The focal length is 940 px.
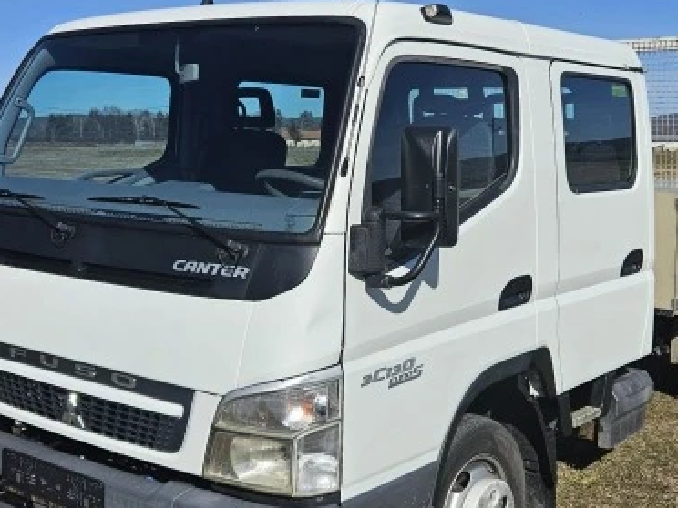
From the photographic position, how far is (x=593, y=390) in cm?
477

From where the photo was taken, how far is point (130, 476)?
11.0ft

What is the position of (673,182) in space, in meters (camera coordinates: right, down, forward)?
(2.11, -0.45, 5.78)

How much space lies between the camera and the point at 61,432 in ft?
11.7

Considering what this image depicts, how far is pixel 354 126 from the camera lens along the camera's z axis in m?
3.18

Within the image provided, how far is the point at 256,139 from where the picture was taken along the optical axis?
3714 mm

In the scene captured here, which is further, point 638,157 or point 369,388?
point 638,157

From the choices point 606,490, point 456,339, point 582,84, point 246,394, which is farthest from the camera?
point 606,490

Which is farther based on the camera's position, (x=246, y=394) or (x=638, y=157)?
(x=638, y=157)

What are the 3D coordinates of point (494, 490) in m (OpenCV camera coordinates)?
(0.65, 0.97, 3.91)

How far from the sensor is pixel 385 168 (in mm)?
3313

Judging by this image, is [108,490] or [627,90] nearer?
[108,490]

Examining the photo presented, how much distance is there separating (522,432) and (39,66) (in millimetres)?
2707

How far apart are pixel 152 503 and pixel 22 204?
1.30m

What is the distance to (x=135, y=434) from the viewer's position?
11.0 feet

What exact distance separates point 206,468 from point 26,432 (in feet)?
3.34

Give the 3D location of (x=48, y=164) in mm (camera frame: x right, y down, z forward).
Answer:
(-1205, -378, 3992)

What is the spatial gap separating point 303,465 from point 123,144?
5.59 feet

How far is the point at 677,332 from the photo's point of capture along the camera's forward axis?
5813 mm

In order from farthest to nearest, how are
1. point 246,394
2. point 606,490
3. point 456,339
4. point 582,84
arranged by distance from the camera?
point 606,490
point 582,84
point 456,339
point 246,394

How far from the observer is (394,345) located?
10.9ft

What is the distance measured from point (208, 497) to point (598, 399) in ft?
7.83

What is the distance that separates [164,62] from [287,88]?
669 millimetres
